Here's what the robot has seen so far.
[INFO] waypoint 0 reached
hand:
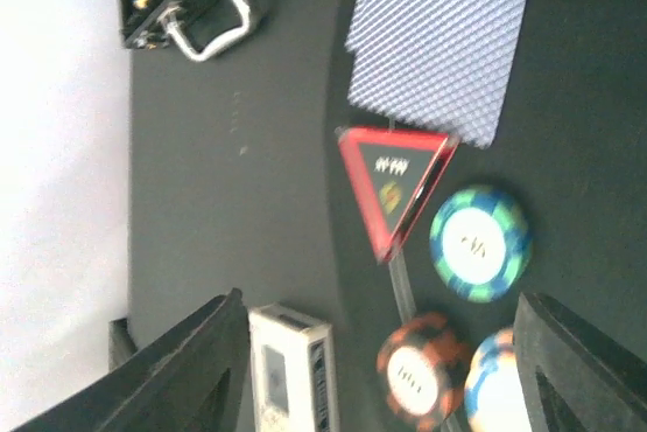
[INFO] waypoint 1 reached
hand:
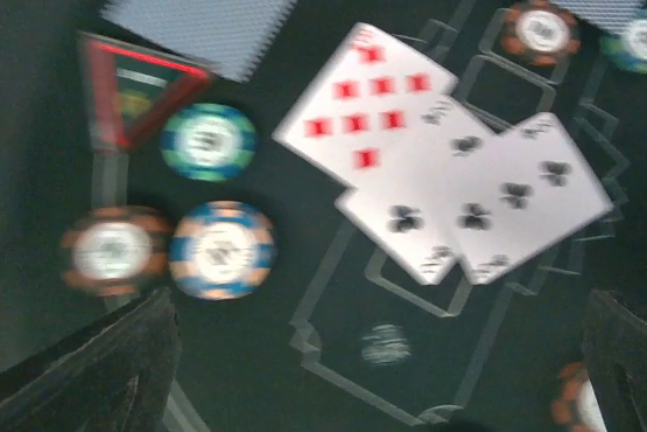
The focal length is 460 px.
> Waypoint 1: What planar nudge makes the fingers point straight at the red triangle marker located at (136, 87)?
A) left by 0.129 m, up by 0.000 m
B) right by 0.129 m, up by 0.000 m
A) left by 0.129 m, up by 0.000 m
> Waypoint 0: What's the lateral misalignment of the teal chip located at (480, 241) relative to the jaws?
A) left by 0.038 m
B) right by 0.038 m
B) right by 0.038 m
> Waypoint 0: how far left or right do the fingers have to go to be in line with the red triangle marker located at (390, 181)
Right by 0.006 m
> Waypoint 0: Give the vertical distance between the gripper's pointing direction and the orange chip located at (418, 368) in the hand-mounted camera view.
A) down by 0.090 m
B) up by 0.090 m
A) down by 0.090 m
